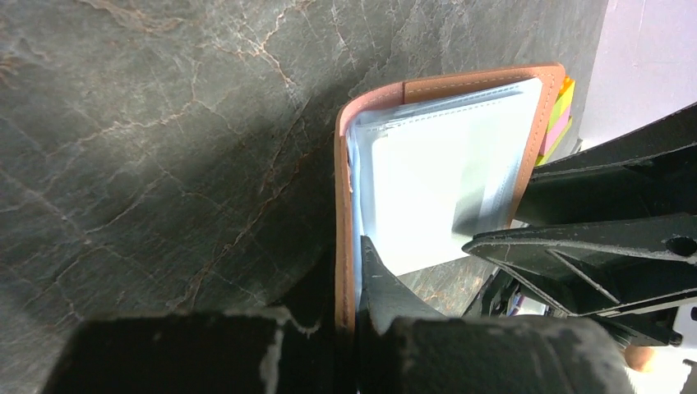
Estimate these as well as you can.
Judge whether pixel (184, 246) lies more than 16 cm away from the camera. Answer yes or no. No
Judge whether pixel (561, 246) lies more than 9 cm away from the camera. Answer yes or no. Yes
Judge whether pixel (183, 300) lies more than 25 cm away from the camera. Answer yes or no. No
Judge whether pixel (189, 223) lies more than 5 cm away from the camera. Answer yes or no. Yes
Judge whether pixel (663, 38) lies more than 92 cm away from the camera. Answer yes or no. No
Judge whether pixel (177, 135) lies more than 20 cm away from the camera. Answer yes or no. No
